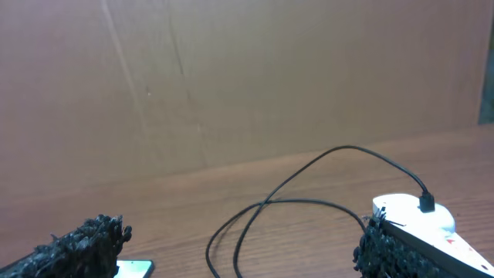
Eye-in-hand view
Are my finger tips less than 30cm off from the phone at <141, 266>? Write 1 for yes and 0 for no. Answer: 0
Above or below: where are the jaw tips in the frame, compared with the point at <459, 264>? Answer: above
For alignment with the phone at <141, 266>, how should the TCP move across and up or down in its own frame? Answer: left by 15.6cm; down by 26.0cm
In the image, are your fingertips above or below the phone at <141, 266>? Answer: above
